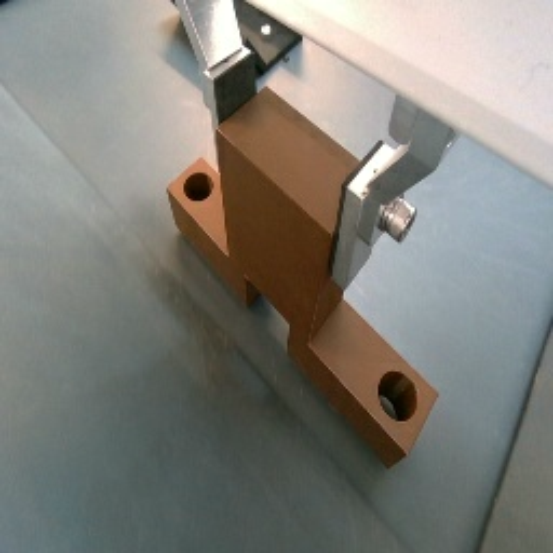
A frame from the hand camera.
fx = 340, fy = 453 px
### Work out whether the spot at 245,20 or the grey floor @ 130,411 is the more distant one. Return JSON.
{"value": "spot at 245,20"}

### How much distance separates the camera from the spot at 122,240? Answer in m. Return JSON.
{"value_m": 0.220}

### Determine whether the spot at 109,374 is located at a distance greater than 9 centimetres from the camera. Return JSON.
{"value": true}

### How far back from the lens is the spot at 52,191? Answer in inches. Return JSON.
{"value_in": 8.8}

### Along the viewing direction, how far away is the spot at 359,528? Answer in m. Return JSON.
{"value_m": 0.163}

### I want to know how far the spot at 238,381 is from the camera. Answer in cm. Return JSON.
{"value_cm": 18.6}

